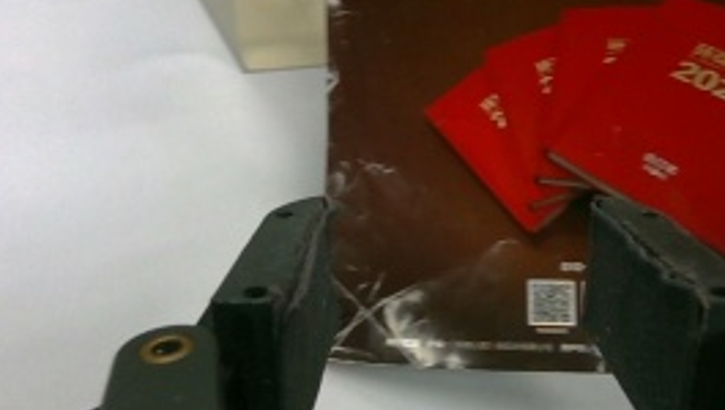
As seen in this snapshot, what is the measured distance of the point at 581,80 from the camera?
193 mm

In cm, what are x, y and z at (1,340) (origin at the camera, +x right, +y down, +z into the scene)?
(-10.9, 4.1, 18.8)

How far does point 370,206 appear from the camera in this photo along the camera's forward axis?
0.221m

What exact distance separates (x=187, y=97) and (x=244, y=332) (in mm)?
227

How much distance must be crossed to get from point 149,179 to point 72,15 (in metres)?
0.109

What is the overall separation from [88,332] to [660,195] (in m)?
0.187

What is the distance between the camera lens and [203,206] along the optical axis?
0.242 metres

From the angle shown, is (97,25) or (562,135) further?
(97,25)

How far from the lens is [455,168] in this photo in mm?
211

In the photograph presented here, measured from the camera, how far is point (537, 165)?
199 millimetres

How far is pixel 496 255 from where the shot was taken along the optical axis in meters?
0.203

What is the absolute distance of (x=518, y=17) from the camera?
20.5cm

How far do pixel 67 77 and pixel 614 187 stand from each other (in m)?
0.228

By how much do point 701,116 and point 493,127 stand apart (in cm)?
6.7

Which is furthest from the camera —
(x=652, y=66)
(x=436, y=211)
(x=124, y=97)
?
(x=124, y=97)

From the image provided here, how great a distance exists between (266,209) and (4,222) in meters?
0.091

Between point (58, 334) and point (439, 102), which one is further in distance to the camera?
point (439, 102)

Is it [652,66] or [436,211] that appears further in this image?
[436,211]

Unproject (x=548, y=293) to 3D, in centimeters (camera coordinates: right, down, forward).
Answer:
(6.3, 3.0, 19.5)

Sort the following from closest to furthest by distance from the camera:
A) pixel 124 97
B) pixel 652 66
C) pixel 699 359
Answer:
pixel 699 359, pixel 652 66, pixel 124 97

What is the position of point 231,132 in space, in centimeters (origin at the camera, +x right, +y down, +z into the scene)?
(-5.9, -3.3, 27.3)

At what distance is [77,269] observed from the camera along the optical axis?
0.687 ft

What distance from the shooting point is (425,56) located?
218 mm
